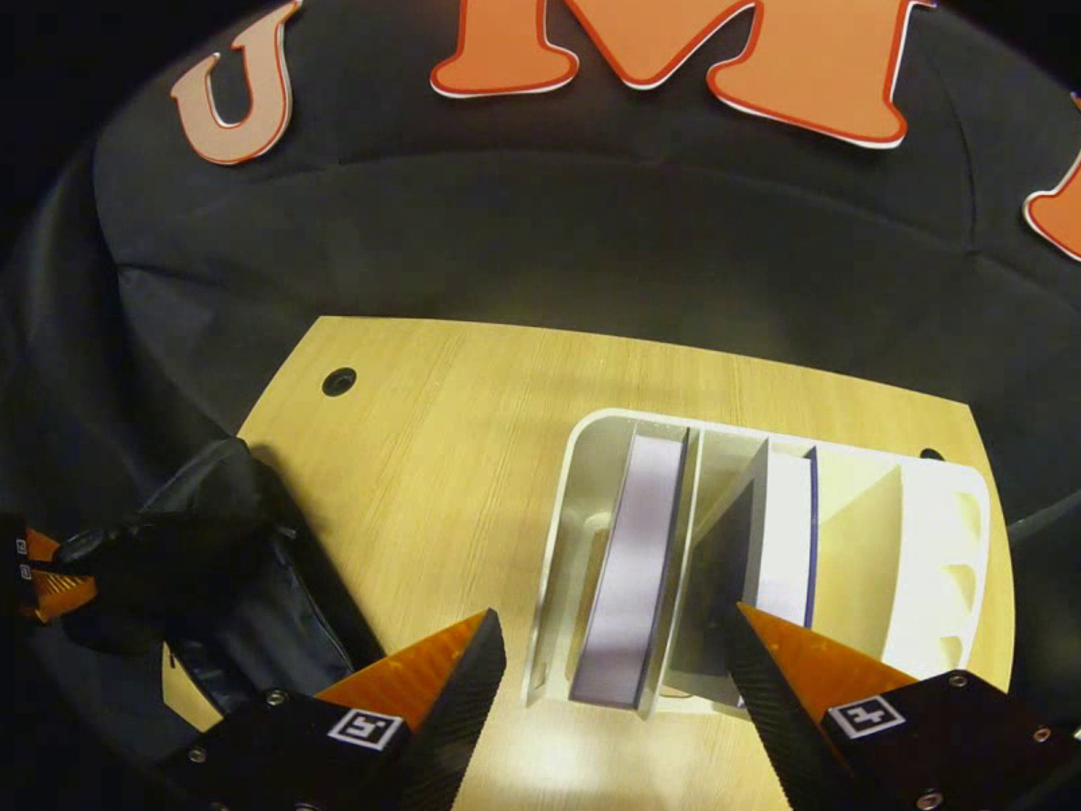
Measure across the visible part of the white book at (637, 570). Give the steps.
Real size ≈ 2.9 cm
Edge pixels: (602, 562), (666, 578)
Size in the image = sqrt((666 - 602)^2 + (578 - 562)^2) = 66 px
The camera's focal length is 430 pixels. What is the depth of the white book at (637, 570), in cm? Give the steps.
Distance from the camera = focal length * real size / size in the image = 430 * 2.9 / 66 = 18.9 cm
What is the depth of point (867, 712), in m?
0.063
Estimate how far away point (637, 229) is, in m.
0.354
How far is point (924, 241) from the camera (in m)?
0.257
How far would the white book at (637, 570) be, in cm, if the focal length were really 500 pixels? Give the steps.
Distance from the camera = focal length * real size / size in the image = 500 * 2.9 / 66 = 22.0 cm
